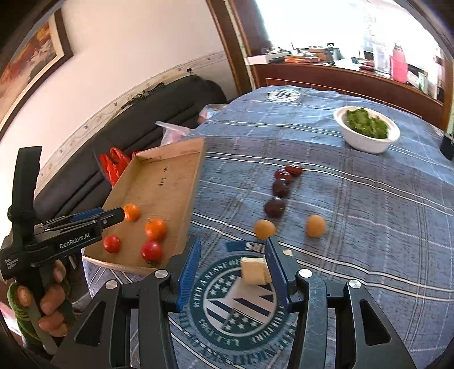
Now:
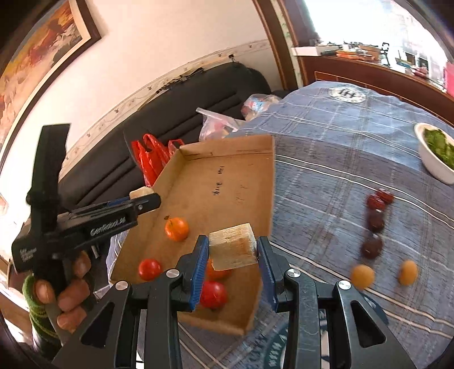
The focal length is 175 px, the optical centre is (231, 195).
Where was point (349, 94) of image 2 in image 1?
[285, 94]
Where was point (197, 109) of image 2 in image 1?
[156, 122]
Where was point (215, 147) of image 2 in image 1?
[163, 152]
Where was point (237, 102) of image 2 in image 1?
[194, 113]
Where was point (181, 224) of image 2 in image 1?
[134, 207]
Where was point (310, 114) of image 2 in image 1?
[244, 117]
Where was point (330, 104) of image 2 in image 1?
[265, 106]
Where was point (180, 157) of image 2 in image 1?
[136, 163]
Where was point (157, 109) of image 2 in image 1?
[122, 124]
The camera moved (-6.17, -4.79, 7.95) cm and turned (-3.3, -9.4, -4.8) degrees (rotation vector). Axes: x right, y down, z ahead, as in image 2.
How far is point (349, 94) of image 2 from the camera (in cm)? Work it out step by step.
Same point in image 1: (285, 94)
Lens distortion: too large to triangulate
Depth: about 37.8 cm
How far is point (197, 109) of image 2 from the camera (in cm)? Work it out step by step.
Same point in image 1: (156, 122)
Lens distortion: too large to triangulate
Depth: about 79.0 cm
